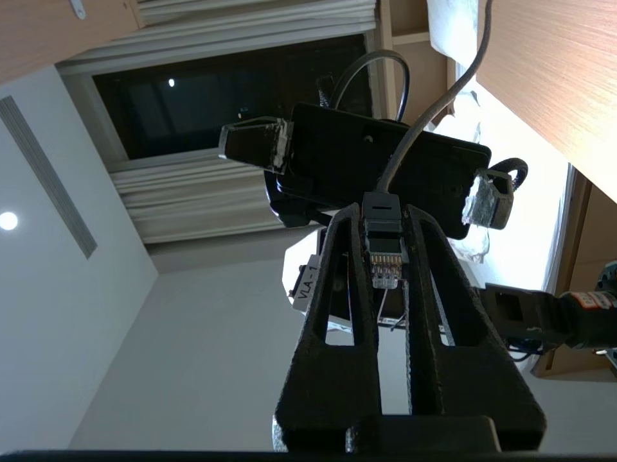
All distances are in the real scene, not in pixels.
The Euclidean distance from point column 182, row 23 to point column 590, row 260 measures 239.7cm.
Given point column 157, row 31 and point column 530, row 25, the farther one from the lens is point column 157, row 31.
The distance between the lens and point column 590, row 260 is 154.3cm.
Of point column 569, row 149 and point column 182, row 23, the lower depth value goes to point column 569, row 149.
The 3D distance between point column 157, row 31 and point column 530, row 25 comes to 225.3cm.
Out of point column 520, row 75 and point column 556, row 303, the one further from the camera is point column 520, row 75.
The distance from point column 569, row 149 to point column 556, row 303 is 25.8cm.
